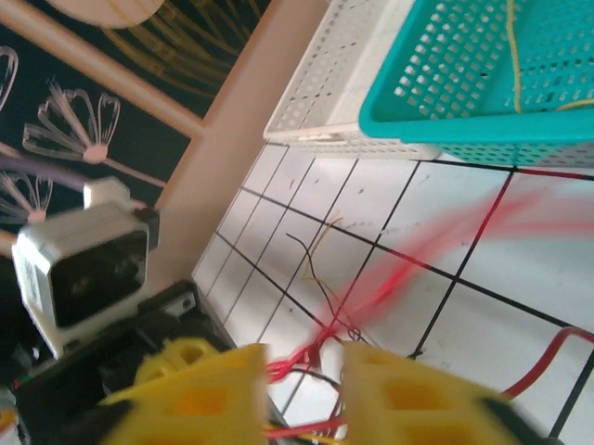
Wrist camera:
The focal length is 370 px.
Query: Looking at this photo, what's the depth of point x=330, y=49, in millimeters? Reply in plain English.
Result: About 550 millimetres from the camera.
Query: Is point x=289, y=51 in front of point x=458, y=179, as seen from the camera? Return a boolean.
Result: false
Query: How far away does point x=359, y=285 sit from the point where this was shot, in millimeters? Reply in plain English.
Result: The depth is 368 millimetres.
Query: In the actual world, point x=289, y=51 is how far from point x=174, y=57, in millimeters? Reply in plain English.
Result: 242 millimetres
